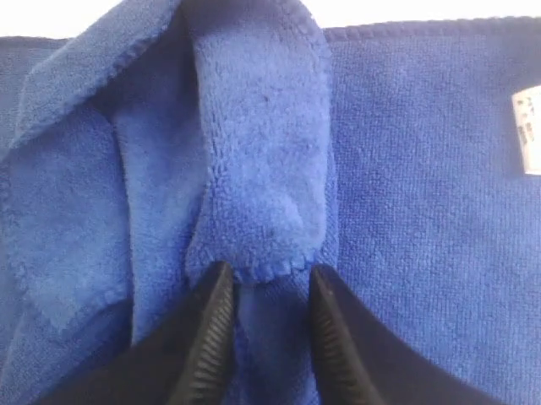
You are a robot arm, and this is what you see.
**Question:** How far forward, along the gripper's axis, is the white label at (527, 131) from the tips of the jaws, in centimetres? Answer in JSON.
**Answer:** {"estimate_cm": 3}

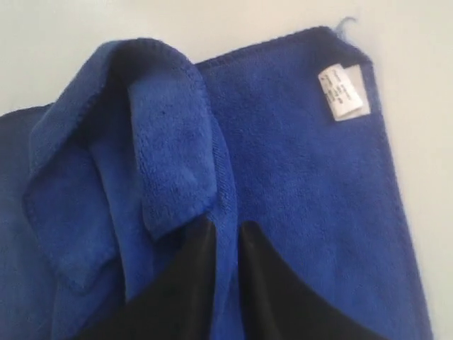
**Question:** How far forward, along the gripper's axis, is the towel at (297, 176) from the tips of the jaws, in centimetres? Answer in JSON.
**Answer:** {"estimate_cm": 6}

